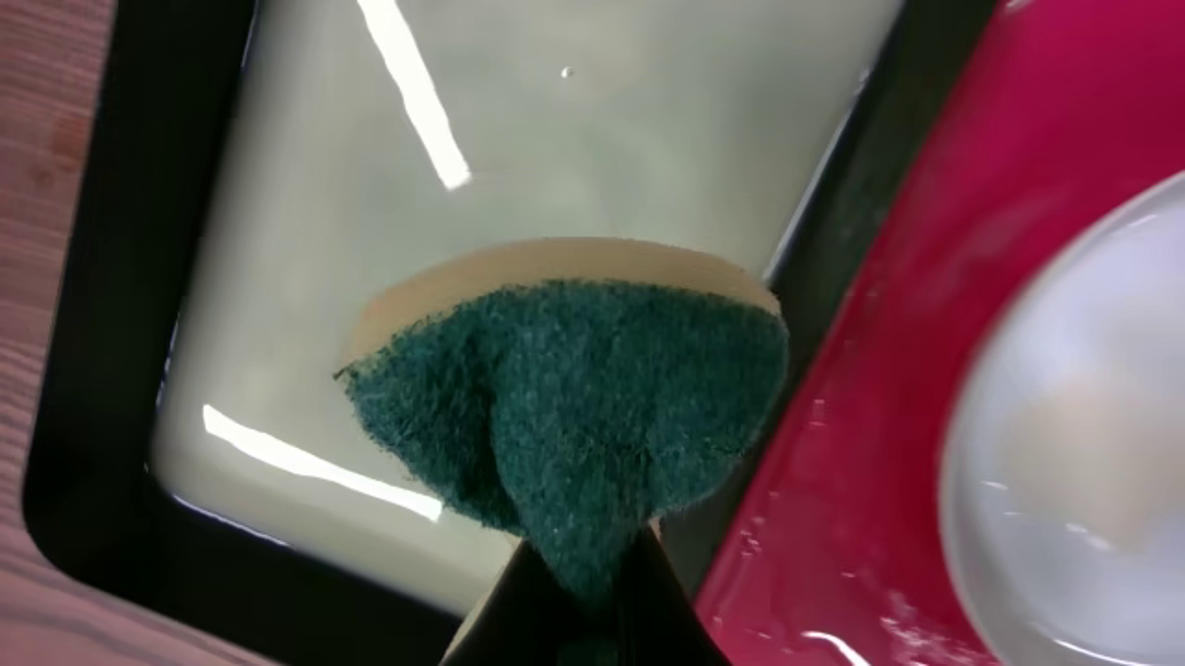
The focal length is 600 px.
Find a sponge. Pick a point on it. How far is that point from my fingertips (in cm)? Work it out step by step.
Where the fingertips would meet: at (587, 547), depth ≈ 9.5 cm
Sponge: at (561, 376), depth ≈ 7.4 cm
Forward = object depth − fingertip depth = 7.4 − 9.5 = -2.1 cm
Right of the fingertips ≈ -0.3 cm
Down from the fingertips ≈ -2.9 cm
Distance = √(forward² + right² + down²) = √((-2.1)² + (-0.3)² + (-2.9)²) = 3.6 cm
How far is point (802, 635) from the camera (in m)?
0.212
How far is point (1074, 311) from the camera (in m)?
0.185
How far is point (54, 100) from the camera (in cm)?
19.3
